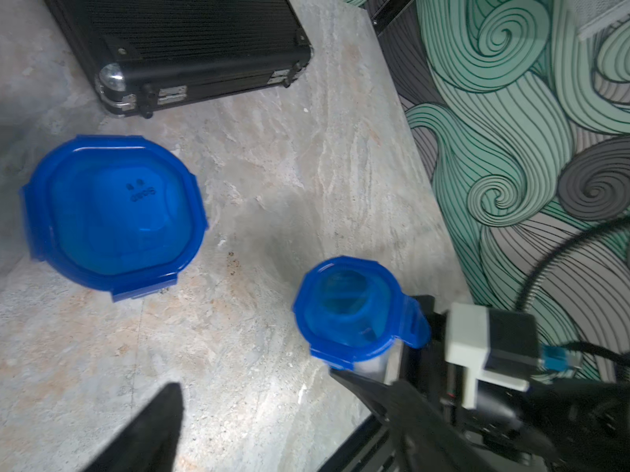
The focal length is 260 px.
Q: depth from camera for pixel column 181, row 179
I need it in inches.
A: Close to 6.2 inches.
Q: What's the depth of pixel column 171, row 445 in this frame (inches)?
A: Depth: 3.1 inches.
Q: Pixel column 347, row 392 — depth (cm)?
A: I'd say 37.6 centimeters.
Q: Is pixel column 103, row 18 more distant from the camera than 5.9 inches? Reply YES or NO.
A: YES.
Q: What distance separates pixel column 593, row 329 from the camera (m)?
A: The camera is 0.593 meters from pixel column 593, row 329.
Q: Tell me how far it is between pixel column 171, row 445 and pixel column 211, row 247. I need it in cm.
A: Roughly 23.9 centimeters.
